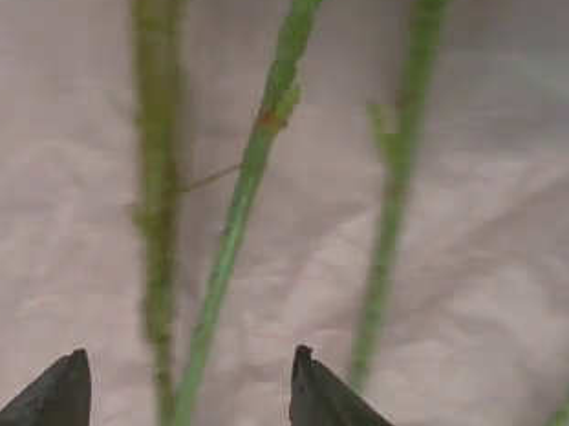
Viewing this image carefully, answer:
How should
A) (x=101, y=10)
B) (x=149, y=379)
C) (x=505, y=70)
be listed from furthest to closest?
1. (x=149, y=379)
2. (x=101, y=10)
3. (x=505, y=70)

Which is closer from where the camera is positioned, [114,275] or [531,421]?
[531,421]

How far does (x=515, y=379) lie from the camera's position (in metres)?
0.196

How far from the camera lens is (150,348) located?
0.737 ft

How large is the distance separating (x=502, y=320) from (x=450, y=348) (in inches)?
0.56

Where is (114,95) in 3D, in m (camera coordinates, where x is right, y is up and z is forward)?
(-0.045, 0.031, 0.208)

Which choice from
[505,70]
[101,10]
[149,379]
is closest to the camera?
[505,70]

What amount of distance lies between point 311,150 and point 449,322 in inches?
2.12

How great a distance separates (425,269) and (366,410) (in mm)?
86

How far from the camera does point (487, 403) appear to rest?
0.199 metres

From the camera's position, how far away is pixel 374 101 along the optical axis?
18.9cm

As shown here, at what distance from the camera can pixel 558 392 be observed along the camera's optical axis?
19.4cm

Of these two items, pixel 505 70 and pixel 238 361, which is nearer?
pixel 505 70

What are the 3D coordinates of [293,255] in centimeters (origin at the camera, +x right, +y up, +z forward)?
(0.2, -1.1, 20.5)

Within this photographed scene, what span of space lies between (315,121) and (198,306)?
61 millimetres

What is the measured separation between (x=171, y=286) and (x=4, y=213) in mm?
56

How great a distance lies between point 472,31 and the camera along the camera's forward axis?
0.588 feet

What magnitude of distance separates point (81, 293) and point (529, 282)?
0.122m

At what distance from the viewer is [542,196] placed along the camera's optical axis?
184 mm

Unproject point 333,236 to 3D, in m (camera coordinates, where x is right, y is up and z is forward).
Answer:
(0.012, -0.006, 0.200)

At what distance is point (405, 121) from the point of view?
0.188 metres

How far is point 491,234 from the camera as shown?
0.189 meters

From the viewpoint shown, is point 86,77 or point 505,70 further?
point 86,77
